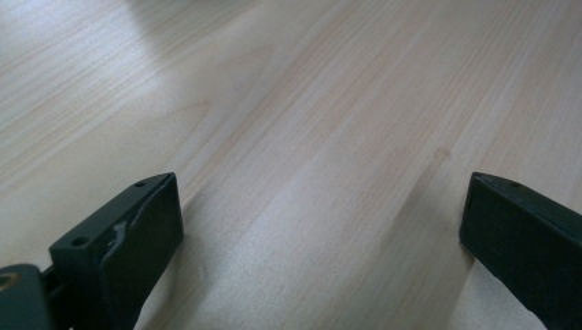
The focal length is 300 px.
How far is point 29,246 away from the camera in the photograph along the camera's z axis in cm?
9.7

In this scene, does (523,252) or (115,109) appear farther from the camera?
(115,109)

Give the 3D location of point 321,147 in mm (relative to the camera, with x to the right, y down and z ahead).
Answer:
(12, -7, 114)

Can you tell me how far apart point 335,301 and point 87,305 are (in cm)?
6.4

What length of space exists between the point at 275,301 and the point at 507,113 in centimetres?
11.7

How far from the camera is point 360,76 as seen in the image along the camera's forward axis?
130mm

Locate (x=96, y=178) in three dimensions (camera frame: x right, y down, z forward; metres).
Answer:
(-0.071, 0.005, 0.108)

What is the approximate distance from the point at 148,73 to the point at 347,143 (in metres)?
0.09

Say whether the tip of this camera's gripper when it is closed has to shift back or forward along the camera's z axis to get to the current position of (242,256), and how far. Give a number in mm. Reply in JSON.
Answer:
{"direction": "back", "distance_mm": 17}

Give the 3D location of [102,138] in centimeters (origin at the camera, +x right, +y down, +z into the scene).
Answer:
(-7.4, -1.1, 11.6)

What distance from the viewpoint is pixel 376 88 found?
12.7 cm

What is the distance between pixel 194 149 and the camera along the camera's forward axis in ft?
0.37

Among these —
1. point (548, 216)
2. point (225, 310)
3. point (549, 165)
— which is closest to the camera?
point (548, 216)

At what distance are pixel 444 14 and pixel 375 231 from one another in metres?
0.12

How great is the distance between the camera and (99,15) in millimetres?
149

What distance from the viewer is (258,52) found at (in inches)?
5.37

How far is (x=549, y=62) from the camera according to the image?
0.13m

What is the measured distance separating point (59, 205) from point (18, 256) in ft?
0.06

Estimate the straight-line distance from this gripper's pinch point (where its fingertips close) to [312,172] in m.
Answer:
0.007

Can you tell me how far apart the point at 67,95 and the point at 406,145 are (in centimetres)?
14.2

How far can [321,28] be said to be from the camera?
0.14 m

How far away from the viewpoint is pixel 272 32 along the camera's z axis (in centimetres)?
14.3

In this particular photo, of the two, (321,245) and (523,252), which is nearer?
(523,252)

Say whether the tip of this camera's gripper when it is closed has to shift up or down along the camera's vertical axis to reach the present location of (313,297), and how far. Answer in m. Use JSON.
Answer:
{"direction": "down", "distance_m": 0.033}

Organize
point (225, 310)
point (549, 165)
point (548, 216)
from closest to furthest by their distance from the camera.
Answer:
point (548, 216), point (225, 310), point (549, 165)

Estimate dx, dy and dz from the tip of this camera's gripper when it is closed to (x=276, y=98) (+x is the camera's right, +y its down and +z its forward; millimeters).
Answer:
(-16, -35, 11)

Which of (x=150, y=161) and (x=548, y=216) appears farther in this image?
(x=150, y=161)
